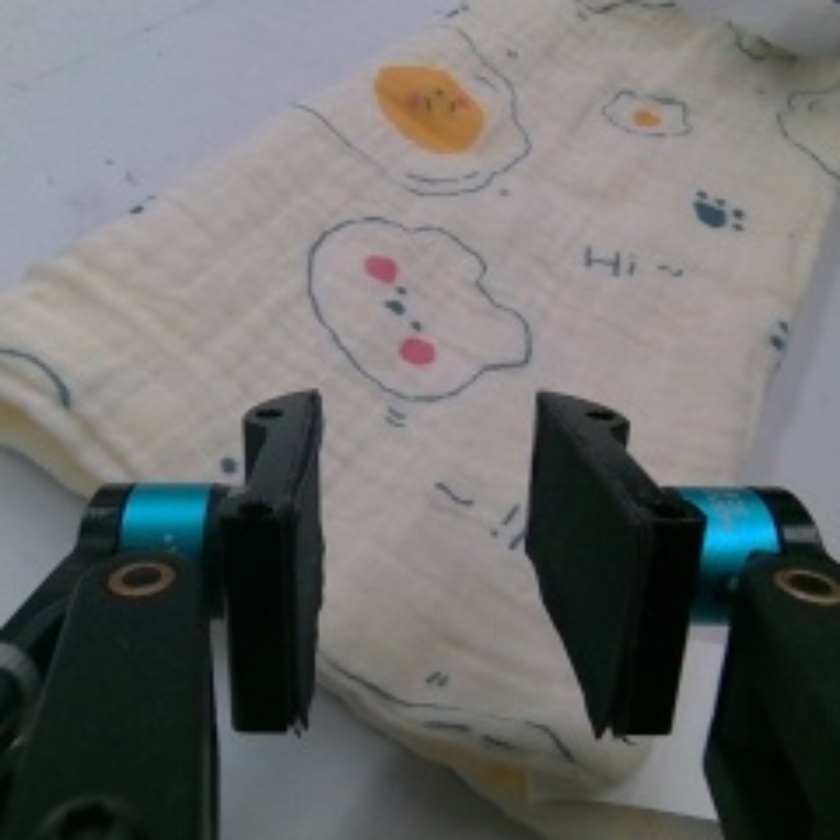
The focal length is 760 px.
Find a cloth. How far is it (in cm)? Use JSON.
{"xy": [519, 218], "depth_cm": 20.3}
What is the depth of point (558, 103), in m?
0.24
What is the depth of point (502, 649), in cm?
13.1
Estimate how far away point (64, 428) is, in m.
0.13
